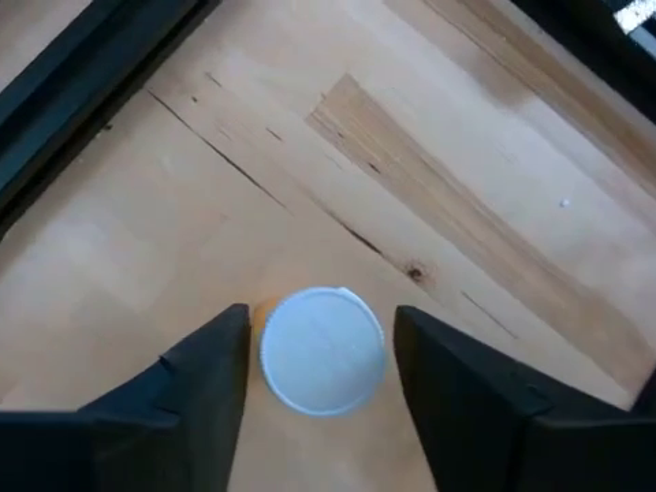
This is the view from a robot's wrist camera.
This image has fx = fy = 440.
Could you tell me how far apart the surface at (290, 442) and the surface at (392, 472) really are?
1.5 inches.

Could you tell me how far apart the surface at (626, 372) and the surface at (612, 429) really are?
6.1 inches.

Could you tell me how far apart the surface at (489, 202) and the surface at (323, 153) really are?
2.6 inches.

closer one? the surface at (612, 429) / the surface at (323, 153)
The surface at (612, 429).

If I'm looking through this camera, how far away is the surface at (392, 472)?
6.1 inches.

